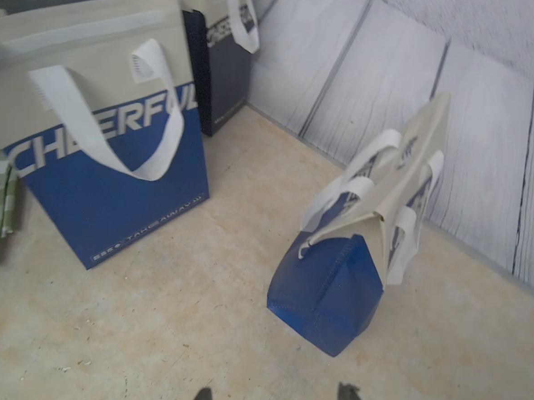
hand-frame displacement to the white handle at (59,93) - 185 millimetres left / 63 millimetres up / 207 millimetres forward.
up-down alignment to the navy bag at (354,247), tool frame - 51 millimetres down.
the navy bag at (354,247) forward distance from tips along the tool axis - 166 millimetres.
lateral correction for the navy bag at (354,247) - Right.
